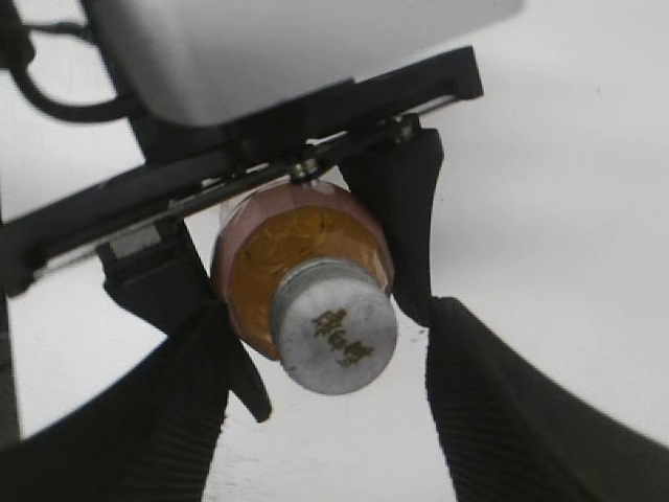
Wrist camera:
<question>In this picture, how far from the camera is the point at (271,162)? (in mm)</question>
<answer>141mm.</answer>
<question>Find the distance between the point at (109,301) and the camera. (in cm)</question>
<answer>31.9cm.</answer>
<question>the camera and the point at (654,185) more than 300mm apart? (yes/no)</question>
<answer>Yes.</answer>
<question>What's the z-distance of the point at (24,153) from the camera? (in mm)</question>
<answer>300mm.</answer>
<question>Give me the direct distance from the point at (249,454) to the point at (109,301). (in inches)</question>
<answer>5.4in.</answer>
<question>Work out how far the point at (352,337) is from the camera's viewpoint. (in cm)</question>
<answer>11.6cm.</answer>
